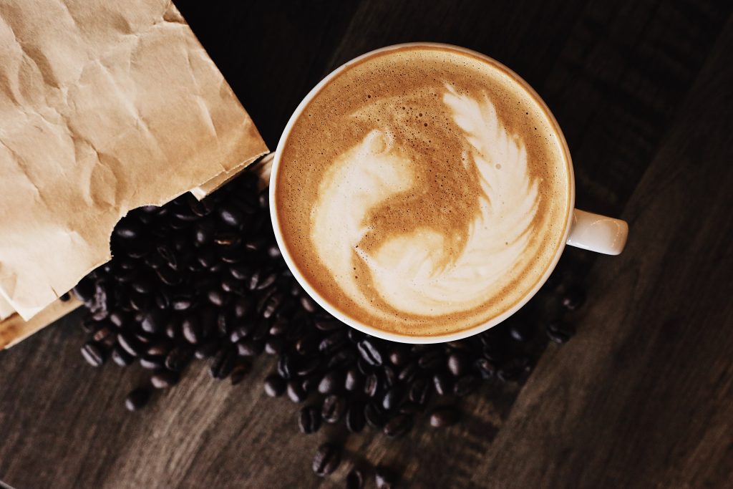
Question: Would you say the mug handle is wider than 2.8 centimeters?
A. No
B. Yes
Answer: A. No

Question: is the coffee cup thinner than 4 centimeters across
A. No
B. Yes
Answer: A. No

Question: Determine whether the white ceramic mug is narrower than 21 centimeters.
A. Yes
B. No
Answer: A. Yes

Question: camera to the mug handle distance pls
A. 24 centimeters
B. 35 centimeters
Answer: A. 24 centimeters

Question: Tell me the distance from the viewpoint to the coffee cup.
A. 24 centimeters
B. 38 centimeters
Answer: A. 24 centimeters

